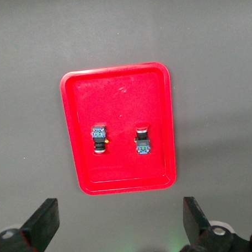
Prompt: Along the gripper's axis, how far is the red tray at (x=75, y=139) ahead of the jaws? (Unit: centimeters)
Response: 40.6

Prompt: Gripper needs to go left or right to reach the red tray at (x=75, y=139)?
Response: left

